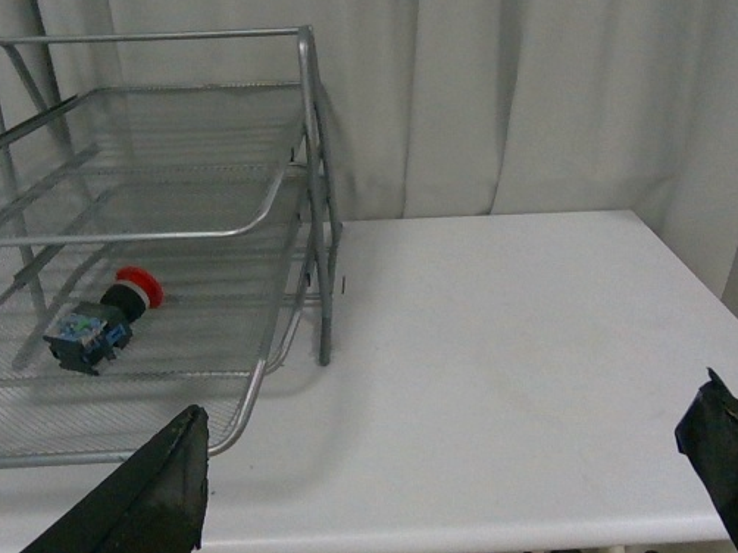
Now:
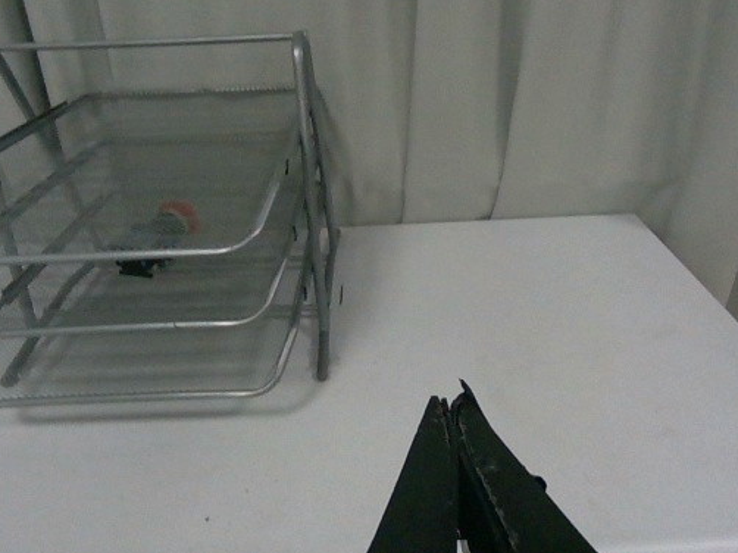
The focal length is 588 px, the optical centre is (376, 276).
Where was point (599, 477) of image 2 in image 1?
[592, 456]
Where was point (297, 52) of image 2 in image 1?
[303, 46]
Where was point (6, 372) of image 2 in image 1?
[18, 354]
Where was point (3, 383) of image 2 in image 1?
[15, 364]
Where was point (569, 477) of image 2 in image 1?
[565, 454]
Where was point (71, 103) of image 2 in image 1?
[81, 97]
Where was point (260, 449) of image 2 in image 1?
[265, 428]
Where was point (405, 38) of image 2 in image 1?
[407, 35]
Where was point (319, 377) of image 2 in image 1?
[322, 361]
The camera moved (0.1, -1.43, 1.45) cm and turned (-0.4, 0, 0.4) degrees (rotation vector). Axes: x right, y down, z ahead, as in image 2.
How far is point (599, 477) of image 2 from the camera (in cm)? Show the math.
Match in image 1: (592, 456)
Lens distortion: small
With the camera's turn undone = (592, 456) rotated by (0.4, 0, -0.4) degrees = (593, 450)
Disparity in y = 450 - 477 = -27 px
Pixels from centre = 450 - 276 = 174 px
Depth = (focal length · move down - pixels from centre · move ahead) / disparity = (588 · (-1.43) - 174 · 1.45) / (-27) = (-840.84 - 252.3) / (-27) = -1093.14 / (-27) = 40.5 cm
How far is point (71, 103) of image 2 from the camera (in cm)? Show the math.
Match in image 1: (81, 97)
Lens distortion: small
With the camera's turn undone = (81, 97) rotated by (0.4, 0, -0.4) degrees = (79, 95)
Disparity in x = 79 - 71 = 8 px, too small to triangulate
Depth ≈ 63.0 cm
